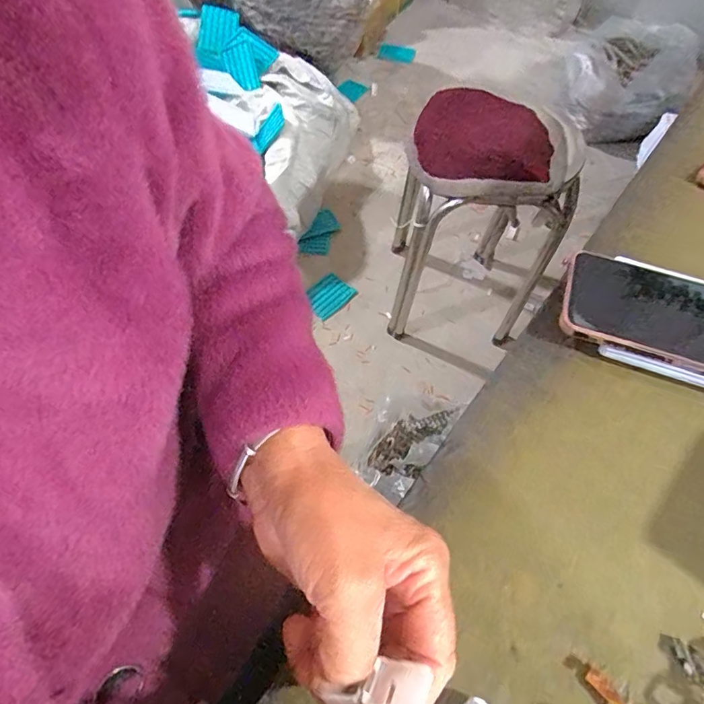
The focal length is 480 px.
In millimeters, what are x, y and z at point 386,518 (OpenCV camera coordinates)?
(16, 76, 221)

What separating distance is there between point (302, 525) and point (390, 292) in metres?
1.165

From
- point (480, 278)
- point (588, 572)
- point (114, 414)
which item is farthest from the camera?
point (480, 278)

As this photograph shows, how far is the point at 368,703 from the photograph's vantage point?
19.9 cm

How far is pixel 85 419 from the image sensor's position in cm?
20.6

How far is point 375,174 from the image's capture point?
5.261ft

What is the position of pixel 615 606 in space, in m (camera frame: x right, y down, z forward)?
(0.156, 0.151, 0.285)

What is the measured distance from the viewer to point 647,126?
5.253ft

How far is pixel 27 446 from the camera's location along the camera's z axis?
19.9 centimetres

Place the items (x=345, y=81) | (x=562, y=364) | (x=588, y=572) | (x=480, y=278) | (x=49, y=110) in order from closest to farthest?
(x=49, y=110) < (x=588, y=572) < (x=562, y=364) < (x=480, y=278) < (x=345, y=81)

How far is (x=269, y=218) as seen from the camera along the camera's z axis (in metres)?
0.333

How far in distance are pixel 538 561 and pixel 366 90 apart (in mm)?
2078

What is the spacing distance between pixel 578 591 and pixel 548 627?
0.029 metres

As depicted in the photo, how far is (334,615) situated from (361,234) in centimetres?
134.2

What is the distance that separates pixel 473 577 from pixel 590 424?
0.136m

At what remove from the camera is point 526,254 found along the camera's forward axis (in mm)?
1400

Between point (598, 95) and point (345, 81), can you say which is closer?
point (598, 95)

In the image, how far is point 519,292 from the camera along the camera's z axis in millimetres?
1303

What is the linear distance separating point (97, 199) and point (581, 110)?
1931 mm

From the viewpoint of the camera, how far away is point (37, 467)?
0.203 m

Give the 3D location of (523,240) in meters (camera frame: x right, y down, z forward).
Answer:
(0.496, -0.322, 1.390)

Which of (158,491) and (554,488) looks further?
(554,488)

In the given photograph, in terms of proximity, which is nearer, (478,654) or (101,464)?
(101,464)
